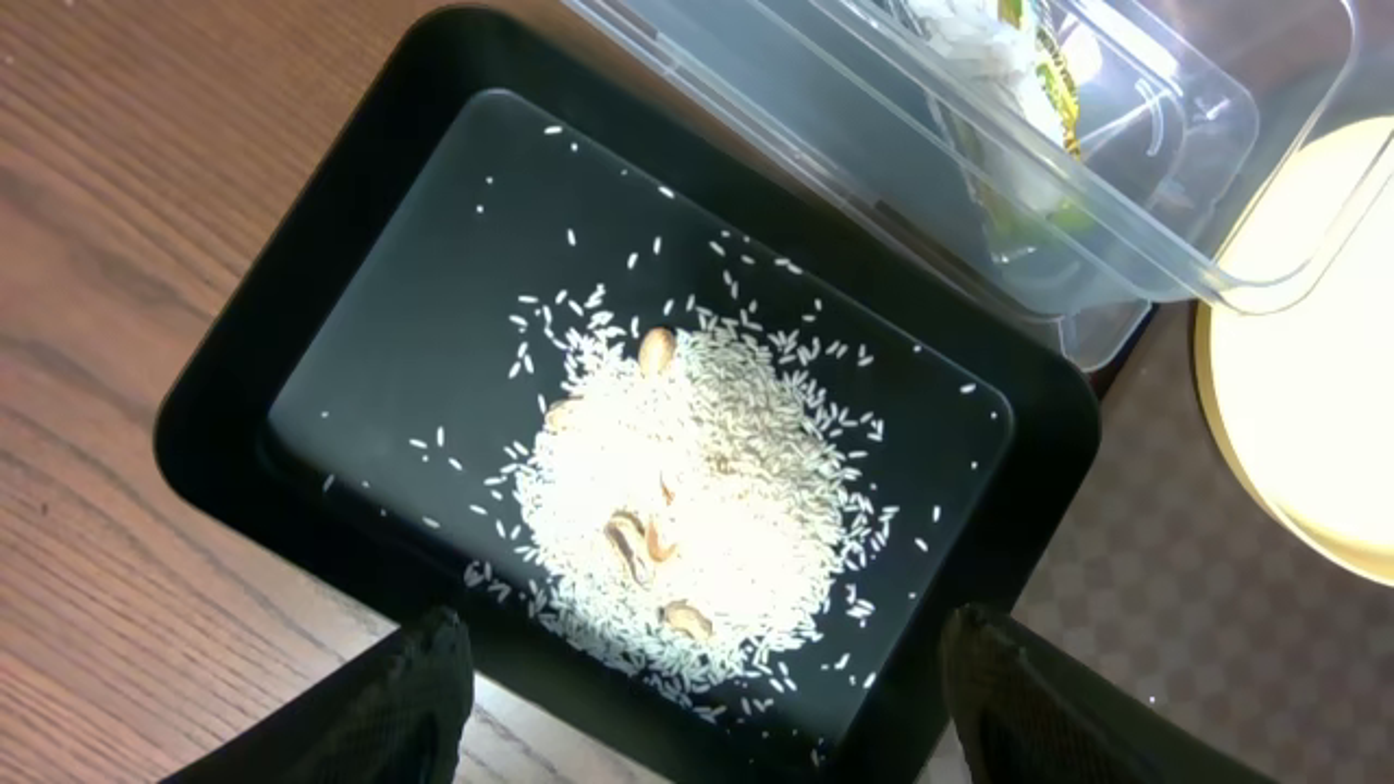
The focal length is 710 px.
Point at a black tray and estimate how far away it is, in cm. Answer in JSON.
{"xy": [356, 356], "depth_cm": 26.0}
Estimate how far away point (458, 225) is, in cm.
26.5
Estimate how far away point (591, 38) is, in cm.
27.1
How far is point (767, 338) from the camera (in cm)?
27.1
